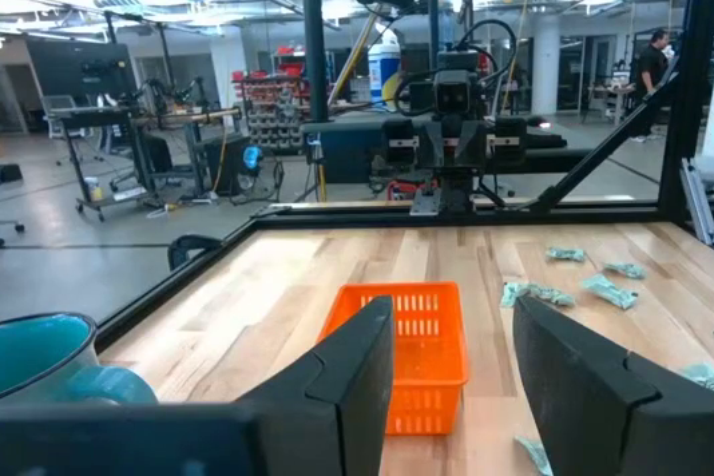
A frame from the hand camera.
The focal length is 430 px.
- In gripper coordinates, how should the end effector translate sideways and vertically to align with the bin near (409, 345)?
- Left 15 mm, down 134 mm
